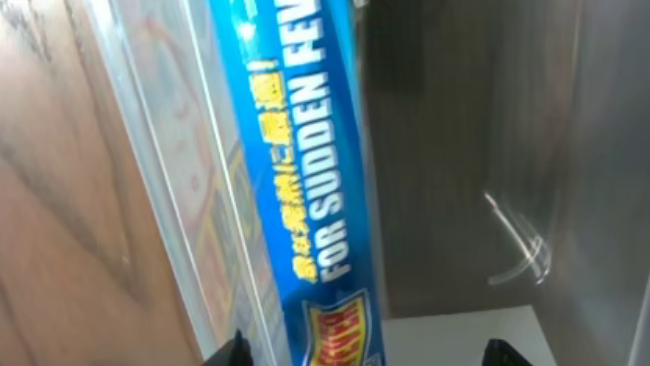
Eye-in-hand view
Seen from the camera, the spot at column 269, row 154 lies at a depth of 0.087 m.
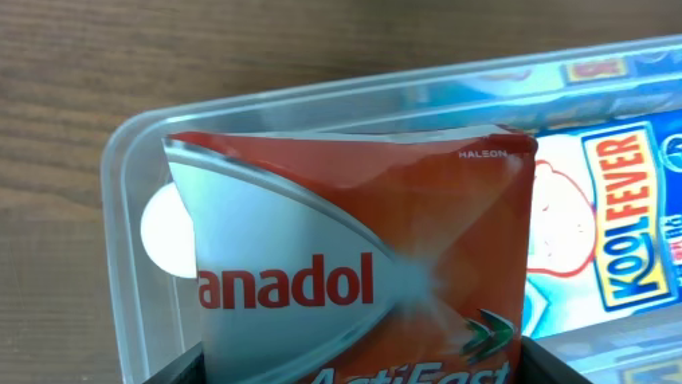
Seen from the camera, the spot at column 316, row 308 lies at a depth of 0.073 m.
